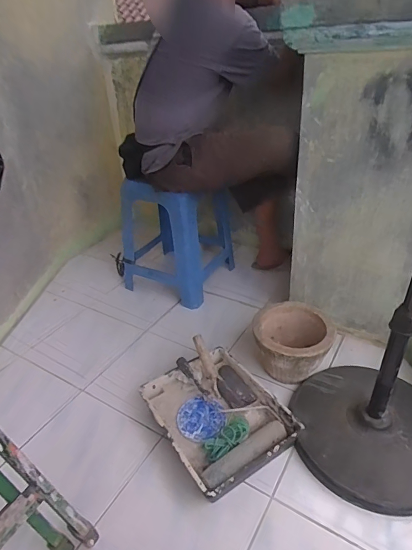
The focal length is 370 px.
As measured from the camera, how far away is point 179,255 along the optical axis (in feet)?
4.174

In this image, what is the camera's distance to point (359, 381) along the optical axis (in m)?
1.003

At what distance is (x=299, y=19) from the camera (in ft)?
2.678

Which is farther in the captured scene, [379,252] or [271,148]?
[271,148]

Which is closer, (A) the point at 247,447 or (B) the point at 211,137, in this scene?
(A) the point at 247,447

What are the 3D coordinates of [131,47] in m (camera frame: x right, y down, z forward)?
(-0.296, -0.899, 1.477)

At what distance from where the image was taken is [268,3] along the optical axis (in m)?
1.160

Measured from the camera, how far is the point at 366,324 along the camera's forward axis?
3.833ft

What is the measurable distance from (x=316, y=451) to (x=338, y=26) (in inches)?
37.03

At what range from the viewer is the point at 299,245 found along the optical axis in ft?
3.759

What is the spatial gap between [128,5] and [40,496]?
142.0 centimetres

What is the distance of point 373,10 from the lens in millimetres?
753

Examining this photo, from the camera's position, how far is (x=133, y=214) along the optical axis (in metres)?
1.398

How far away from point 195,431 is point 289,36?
95.0 cm

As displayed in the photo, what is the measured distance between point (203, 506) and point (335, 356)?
57.9 cm

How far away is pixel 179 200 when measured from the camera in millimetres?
1192

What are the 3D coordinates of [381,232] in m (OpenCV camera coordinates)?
(0.478, -0.114, 1.014)

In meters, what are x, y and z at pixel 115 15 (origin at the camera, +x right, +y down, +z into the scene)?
(-0.358, -1.028, 1.480)

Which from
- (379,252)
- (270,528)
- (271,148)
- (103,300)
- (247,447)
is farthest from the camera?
(103,300)

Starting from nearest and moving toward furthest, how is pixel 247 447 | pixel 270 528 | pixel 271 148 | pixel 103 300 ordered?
pixel 270 528, pixel 247 447, pixel 271 148, pixel 103 300

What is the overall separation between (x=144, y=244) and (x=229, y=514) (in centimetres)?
97.5

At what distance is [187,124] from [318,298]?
0.670m
